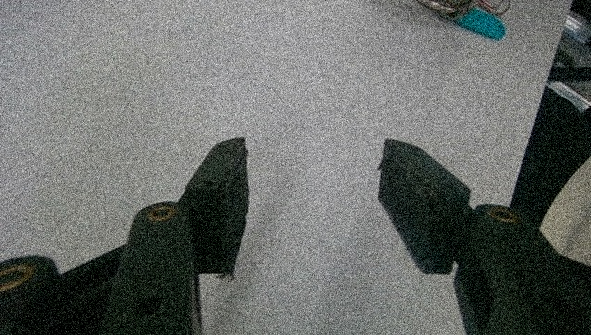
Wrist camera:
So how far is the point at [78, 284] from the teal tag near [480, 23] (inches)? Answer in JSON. {"result_in": 11.3}
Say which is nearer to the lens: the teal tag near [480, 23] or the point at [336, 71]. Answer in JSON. {"result": "point at [336, 71]"}
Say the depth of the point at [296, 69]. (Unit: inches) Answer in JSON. {"result_in": 7.4}
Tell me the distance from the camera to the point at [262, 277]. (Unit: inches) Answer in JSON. {"result_in": 5.9}
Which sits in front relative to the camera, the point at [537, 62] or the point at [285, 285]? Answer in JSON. {"result": "point at [285, 285]"}
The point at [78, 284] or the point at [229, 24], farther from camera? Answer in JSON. {"result": "point at [229, 24]"}
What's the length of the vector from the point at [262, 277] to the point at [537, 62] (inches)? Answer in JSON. {"result_in": 10.6}
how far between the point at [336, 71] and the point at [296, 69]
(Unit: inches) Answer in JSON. {"result_in": 1.1}
